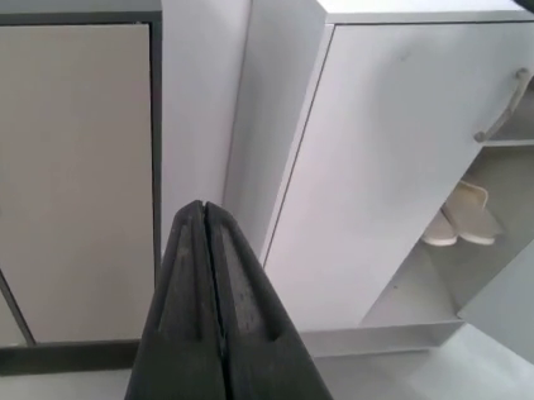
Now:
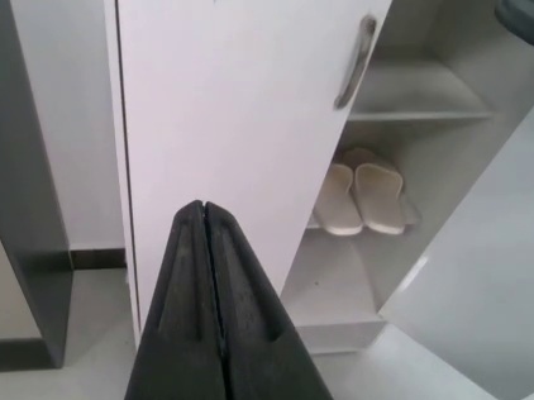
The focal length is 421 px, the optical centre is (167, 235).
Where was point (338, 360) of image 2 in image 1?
[409, 357]
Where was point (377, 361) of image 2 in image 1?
[448, 359]
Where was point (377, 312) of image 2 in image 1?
[456, 313]
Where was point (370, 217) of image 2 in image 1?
[463, 229]
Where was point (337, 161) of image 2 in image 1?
hidden
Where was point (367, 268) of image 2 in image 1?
[440, 274]
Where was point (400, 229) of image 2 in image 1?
[491, 240]
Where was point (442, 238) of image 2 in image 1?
[532, 250]
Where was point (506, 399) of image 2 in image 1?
out of view
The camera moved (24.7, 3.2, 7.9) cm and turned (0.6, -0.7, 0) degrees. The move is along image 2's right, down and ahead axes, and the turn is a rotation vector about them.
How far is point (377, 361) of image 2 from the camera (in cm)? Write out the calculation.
Same point in image 1: (448, 359)
Lens distortion: small
Corrected for the turn = (448, 359) rotated by (-0.6, 0.7, 0) degrees = (456, 365)
Disparity in x = 456 - 377 = 79 px
Pixels from centre = 456 - 167 = 289 px
Depth = (focal length × move right - pixels from centre × move ahead) / disparity = (421 × 24.7 - 289 × 7.9) / 79 = (10398.7 - 2283.1) / 79 = 8115.6 / 79 = 102.7 cm
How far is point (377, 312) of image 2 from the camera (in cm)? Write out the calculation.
Same point in image 1: (456, 313)
Lens distortion: small
Corrected for the turn = (456, 313) rotated by (-0.6, 0.7, 0) degrees = (464, 318)
Disparity in x = 464 - 377 = 87 px
Pixels from centre = 464 - 167 = 297 px
Depth = (focal length × move right - pixels from centre × move ahead) / disparity = (421 × 24.7 - 297 × 7.9) / 87 = (10398.7 - 2346.3) / 87 = 8052.4 / 87 = 92.6 cm
